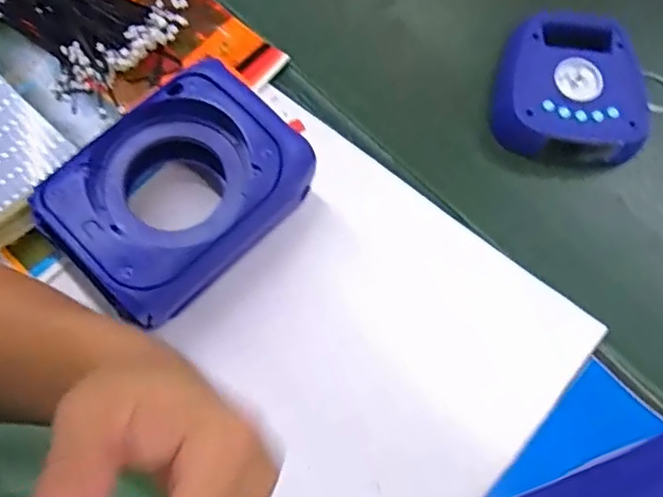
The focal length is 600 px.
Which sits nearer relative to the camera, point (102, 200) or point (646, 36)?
point (102, 200)

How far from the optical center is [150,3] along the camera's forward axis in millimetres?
669

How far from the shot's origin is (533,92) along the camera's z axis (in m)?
0.646

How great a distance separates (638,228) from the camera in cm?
66.2

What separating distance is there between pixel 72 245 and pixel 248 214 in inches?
5.92

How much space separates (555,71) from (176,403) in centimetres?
58.5

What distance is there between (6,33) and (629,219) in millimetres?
718

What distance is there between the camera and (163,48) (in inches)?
26.33

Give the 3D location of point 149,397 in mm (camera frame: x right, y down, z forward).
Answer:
(-65, 53, 211)

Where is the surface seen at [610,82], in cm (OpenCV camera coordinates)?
(29.7, -17.7, 64.6)

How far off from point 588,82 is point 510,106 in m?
0.087

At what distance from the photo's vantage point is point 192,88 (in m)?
0.543

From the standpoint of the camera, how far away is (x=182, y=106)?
547 millimetres

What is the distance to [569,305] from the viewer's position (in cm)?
60.2

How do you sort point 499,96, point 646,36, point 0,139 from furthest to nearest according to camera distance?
1. point 646,36
2. point 499,96
3. point 0,139

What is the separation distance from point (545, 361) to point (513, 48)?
338 mm

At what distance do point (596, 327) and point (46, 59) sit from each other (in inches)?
25.02

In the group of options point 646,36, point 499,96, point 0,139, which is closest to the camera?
point 0,139

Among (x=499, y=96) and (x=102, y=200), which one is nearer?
(x=102, y=200)

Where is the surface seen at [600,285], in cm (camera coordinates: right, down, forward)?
(30.6, 4.2, 69.1)

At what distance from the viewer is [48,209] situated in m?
0.504

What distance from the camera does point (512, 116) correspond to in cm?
65.1
